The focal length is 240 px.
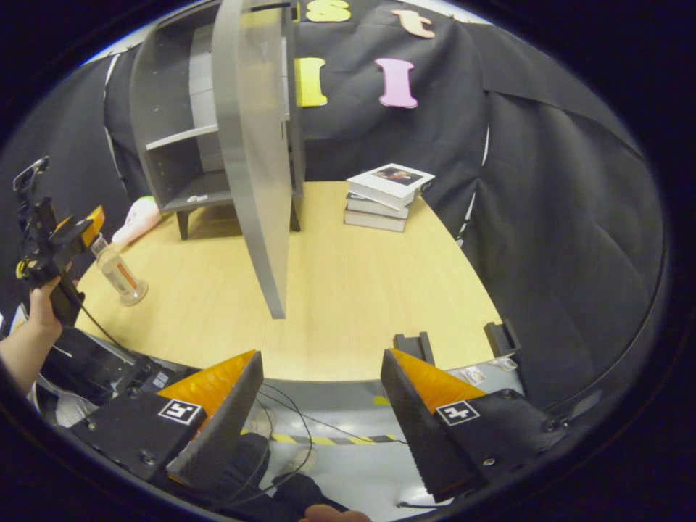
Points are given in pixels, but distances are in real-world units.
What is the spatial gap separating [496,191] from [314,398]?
1295mm

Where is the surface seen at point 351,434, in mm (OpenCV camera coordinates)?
(44, 828, 723)

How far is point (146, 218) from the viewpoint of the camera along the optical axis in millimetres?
504

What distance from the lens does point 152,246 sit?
0.48 m

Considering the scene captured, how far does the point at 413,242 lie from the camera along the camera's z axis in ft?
1.78

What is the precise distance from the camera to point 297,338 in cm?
34.5

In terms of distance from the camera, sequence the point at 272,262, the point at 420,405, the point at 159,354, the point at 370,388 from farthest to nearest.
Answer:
the point at 370,388
the point at 159,354
the point at 272,262
the point at 420,405

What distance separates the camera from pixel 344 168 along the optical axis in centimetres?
83.7

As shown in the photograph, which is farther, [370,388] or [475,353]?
[370,388]

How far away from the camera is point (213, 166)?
0.59 metres

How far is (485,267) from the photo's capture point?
40.02 inches

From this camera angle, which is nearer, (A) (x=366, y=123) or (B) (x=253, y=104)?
(B) (x=253, y=104)

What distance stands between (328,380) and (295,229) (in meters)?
0.39

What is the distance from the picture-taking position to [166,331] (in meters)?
0.31

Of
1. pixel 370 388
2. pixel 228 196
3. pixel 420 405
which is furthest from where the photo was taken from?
pixel 370 388

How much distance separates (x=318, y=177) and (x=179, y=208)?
0.56 m

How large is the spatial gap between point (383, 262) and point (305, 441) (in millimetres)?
908

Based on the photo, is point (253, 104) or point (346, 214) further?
point (346, 214)

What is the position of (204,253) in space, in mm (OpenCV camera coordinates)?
(-336, -23, 473)

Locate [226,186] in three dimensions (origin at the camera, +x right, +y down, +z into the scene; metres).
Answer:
(-0.295, -0.213, 0.492)

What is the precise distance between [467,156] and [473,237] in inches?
17.93

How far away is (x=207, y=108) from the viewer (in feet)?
1.48

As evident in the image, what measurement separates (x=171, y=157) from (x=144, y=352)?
532mm
